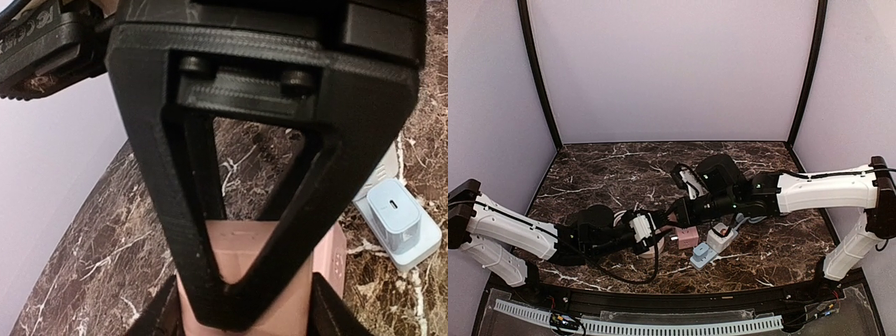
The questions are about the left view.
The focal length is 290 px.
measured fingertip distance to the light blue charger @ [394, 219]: 4.8 in
